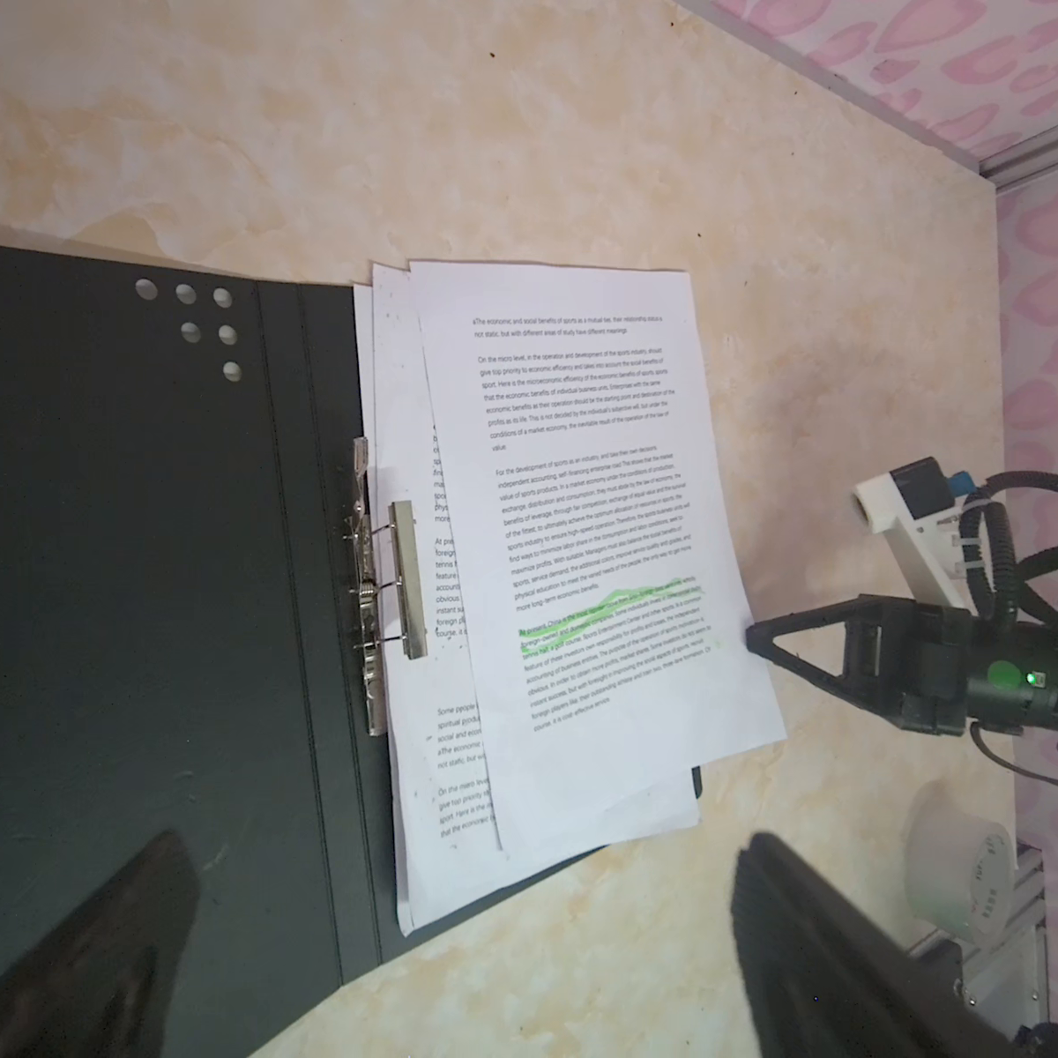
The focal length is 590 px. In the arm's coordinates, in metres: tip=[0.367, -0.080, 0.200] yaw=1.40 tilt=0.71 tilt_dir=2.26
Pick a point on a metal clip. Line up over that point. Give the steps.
Metal clip: pixel (406, 577)
Going straight down, the gripper lands at: (243, 674)
Gap right in the picture ≈ 0.068 m
Gap up in the picture ≈ 0.038 m
Picture right, in the arm's axes = (cos(yaw), sin(yaw)) = (cos(1.40), sin(1.40)) = (0.170, 0.985)
Picture up, in the arm's axes = (-sin(yaw), cos(yaw)) = (-0.985, 0.170)
Move = gap right × picture right + gap up × picture up = 0.068 × (0.170, 0.985) + 0.038 × (-0.985, 0.170) = (-0.026, 0.073) m
Goal = tip + move = (0.367, -0.080) + (-0.026, 0.073) = (0.341, -0.007) m
Distance to move = √((-0.026)² + 0.073²) = 0.077 m
Lined up before the move (within 0.02 m)? 0.077 ≥ 0.02, so no
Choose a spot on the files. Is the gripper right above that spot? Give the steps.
Files: pixel (599, 548)
Going straight down, the gripper lands at: (243, 674)
Gap right in the picture ≈ 0.204 m
Gap up in the picture ≈ 0.051 m
Picture right, in the arm's axes = (cos(yaw), sin(yaw)) = (cos(1.40), sin(1.40)) = (0.170, 0.985)
Picture up, in the arm's axes = (-sin(yaw), cos(yaw)) = (-0.985, 0.170)
Move = gap right × picture right + gap up × picture up = 0.204 × (0.170, 0.985) + 0.051 × (-0.985, 0.170) = (-0.016, 0.210) m
Goal = tip + move = (0.367, -0.080) + (-0.016, 0.210) = (0.351, 0.130) m
Distance to move = √((-0.016)² + 0.210²) = 0.211 m
Lined up (within 0.02 m)? 0.211 ≥ 0.02, so no
